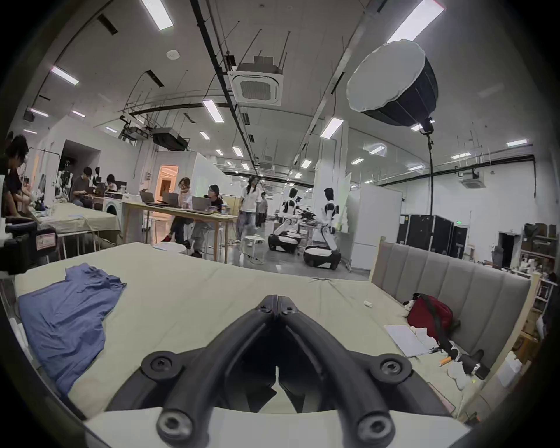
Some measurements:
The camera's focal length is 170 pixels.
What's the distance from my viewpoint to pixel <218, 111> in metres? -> I'd estimate 3.63 metres.
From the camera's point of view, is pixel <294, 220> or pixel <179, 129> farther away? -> I think pixel <179, 129>.
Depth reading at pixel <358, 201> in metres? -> I'd estimate 3.14 metres.
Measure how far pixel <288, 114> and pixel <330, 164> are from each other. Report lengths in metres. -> They're about 2.71 metres apart.
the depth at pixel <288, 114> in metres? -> Roughly 5.80 metres from the viewpoint.
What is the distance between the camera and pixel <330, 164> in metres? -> Pixel <330, 164> sits about 5.88 metres away.
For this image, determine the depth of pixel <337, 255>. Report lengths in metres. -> 2.95 metres, roughly.
